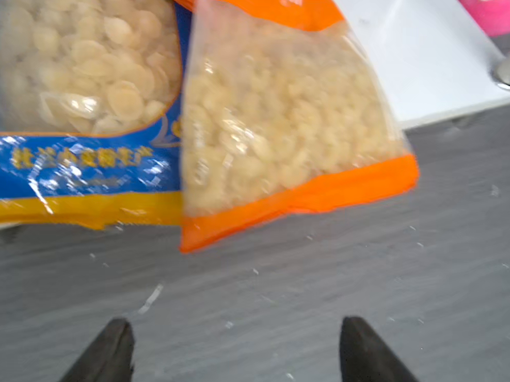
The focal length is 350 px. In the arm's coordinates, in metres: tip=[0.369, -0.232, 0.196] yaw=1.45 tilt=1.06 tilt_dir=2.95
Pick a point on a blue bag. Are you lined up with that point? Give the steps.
Blue bag: at (57, 71)
Going straight down, the gripper lands at: (197, 372)
Error right in the picture ≈ -0.101 m
Error up in the picture ≈ 0.147 m
Picture right, in the arm's axes = (cos(yaw), sin(yaw)) = (cos(1.45), sin(1.45)) = (0.121, 0.993)
Picture up, in the arm's axes = (-sin(yaw), cos(yaw)) = (-0.993, 0.121)
Move = error right × picture right + error up × picture up = -0.101 × (0.121, 0.993) + 0.147 × (-0.993, 0.121) = (-0.158, -0.083) m
Target = tip + move = (0.369, -0.232) + (-0.158, -0.083) = (0.211, -0.315) m
Distance to move = √((-0.158)² + (-0.083)²) = 0.178 m
Lined up (within 0.02 m)? 0.178 ≥ 0.02, so no
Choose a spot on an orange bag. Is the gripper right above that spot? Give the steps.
Orange bag: at (283, 98)
Going straight down, the gripper lands at: (197, 372)
Error right in the picture ≈ 0.039 m
Error up in the picture ≈ 0.128 m
Picture right, in the arm's axes = (cos(yaw), sin(yaw)) = (cos(1.45), sin(1.45)) = (0.121, 0.993)
Picture up, in the arm's axes = (-sin(yaw), cos(yaw)) = (-0.993, 0.121)
Move = error right × picture right + error up × picture up = 0.039 × (0.121, 0.993) + 0.128 × (-0.993, 0.121) = (-0.122, 0.054) m
Target = tip + move = (0.369, -0.232) + (-0.122, 0.054) = (0.247, -0.178) m
Distance to move = √((-0.122)² + 0.054²) = 0.133 m
Lined up (within 0.02 m)? 0.133 ≥ 0.02, so no
